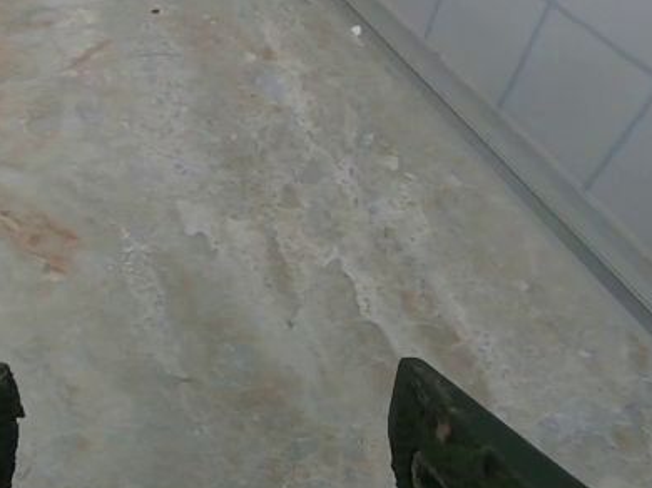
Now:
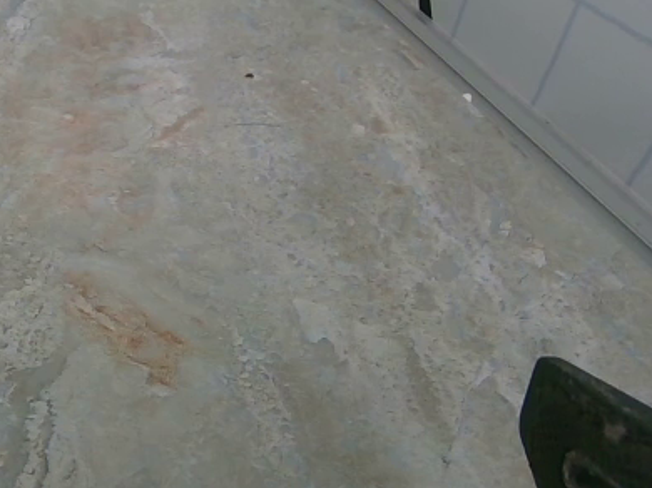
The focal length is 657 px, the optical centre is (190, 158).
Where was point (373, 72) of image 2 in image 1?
[270, 7]
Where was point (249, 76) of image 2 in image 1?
[155, 11]
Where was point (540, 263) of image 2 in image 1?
[394, 167]
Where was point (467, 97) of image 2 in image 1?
[356, 29]
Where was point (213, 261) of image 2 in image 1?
[108, 172]
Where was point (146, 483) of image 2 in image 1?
[37, 348]
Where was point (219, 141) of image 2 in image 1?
[123, 69]
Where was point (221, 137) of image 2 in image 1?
[125, 66]
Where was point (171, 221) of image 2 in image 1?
[73, 139]
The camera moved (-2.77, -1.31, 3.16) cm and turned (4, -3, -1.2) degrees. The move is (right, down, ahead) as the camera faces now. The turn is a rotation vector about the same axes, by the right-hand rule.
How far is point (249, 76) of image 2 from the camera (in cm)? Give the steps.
In image 1: (155, 11)
Lens distortion: small
With the camera's turn undone = (155, 11) rotated by (-4, 3, 1.2) degrees = (192, 58)
Parallax in x = 192 - 249 = -57 px
Pixels from centre = 192 - 190 = 2 px
Depth = (focal length * move right - pixels from centre * move ahead) / parallax = (657 * (-2.77) - 2 * 3.16) / (-57) = (-1819.89 - 6.32) / (-57) = -1826.21 / (-57) = 32.0 cm
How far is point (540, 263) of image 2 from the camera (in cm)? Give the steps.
In image 1: (394, 167)
Lens distortion: small
With the camera's turn undone = (394, 167) rotated by (-4, 3, 1.2) degrees = (432, 218)
Parallax in x = 432 - 540 = -108 px
Pixels from centre = 432 - 190 = 242 px
Depth = (focal length * move right - pixels from centre * move ahead) / parallax = (657 * (-2.77) - 242 * 3.16) / (-108) = (-1819.89 - 764.72) / (-108) = -2584.61 / (-108) = 23.9 cm
